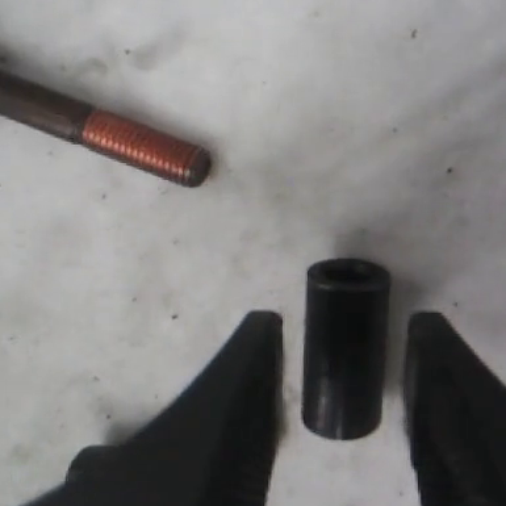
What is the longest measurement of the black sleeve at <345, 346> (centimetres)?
3.8 centimetres
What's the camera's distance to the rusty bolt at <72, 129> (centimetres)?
14.5 centimetres
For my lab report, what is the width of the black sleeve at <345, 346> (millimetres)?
18 millimetres
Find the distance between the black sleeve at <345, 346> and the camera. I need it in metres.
0.135 metres
